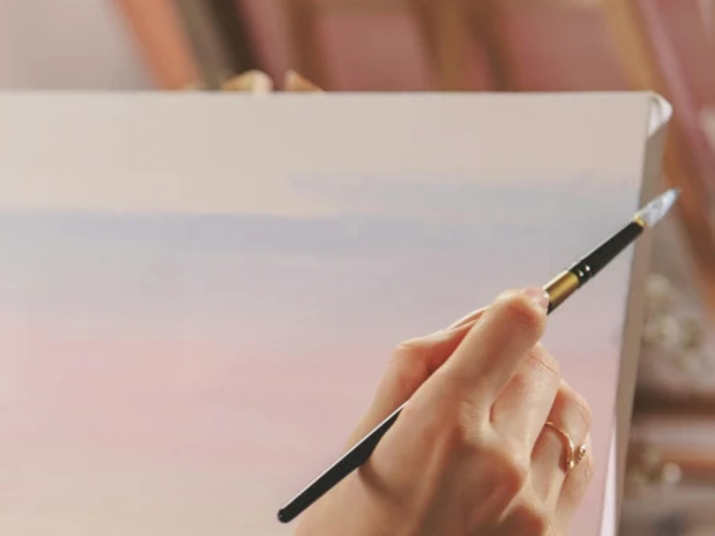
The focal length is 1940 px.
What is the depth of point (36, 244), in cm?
78.4
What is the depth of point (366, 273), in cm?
73.9
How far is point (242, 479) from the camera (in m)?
0.740
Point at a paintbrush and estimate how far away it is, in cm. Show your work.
Location: (554, 296)
Opposite edges: (278, 517), (678, 192)
Span in the image = sqrt((678 - 278)^2 + (517 - 192)^2) = 515 px
Actual span: about 17.5 cm
Distance = focal length * actual span / span in the image = 1940 * 17.5 / 515 = 65.9 cm
